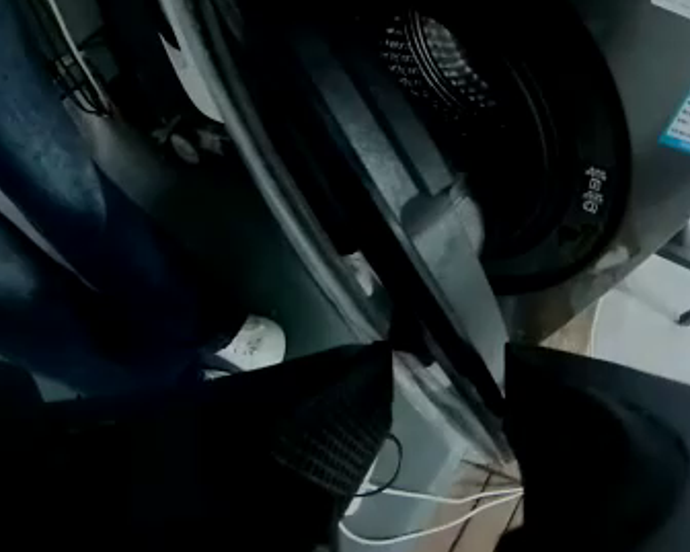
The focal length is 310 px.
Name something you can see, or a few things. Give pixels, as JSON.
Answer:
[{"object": "door", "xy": [403, 222]}]

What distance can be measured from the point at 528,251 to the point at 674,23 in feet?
0.867

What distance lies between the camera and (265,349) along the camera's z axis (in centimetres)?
69.7

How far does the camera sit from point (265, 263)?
834mm

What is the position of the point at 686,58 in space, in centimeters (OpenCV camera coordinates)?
(16.4, -10.2, 6.4)

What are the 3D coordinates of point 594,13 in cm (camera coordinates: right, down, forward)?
(11.7, -13.0, 8.3)

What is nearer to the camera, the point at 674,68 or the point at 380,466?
the point at 674,68

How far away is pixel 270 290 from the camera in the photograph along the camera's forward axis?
800 millimetres

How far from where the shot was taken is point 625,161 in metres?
0.139

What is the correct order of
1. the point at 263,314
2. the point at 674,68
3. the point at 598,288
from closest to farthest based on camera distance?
1. the point at 674,68
2. the point at 598,288
3. the point at 263,314

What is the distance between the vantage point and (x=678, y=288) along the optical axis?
2.491ft

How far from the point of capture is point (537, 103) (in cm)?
15.7

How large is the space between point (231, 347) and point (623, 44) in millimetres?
748

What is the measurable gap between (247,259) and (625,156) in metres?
0.839

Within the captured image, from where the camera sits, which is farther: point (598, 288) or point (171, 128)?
point (171, 128)

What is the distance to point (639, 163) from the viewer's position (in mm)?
129

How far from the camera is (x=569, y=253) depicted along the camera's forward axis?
10.08 inches

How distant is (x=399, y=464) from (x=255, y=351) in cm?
35.6
